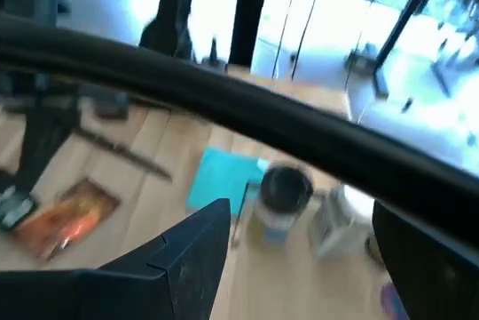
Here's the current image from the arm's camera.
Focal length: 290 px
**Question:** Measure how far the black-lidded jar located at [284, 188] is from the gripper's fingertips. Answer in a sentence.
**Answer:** Right now, the black-lidded jar located at [284, 188] is 12.8 cm from the gripper tips.

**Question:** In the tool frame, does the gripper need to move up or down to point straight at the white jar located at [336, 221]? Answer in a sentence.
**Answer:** For pointing at the white jar located at [336, 221], the required vertical shift in the end effector's frame is down.

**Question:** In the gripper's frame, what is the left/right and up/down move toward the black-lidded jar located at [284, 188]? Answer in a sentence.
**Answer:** The in-plane displacement from the gripper axis to the black-lidded jar located at [284, 188] amounts to 0.3 cm to the left and 4.9 cm down.

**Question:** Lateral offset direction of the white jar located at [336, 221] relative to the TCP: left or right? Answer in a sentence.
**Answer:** The white jar located at [336, 221] is positioned to the gripper's right.

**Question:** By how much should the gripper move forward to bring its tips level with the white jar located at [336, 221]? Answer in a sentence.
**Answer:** The white jar located at [336, 221] lies ahead of the gripper tips, along the gripper axis, by 13.1 cm.

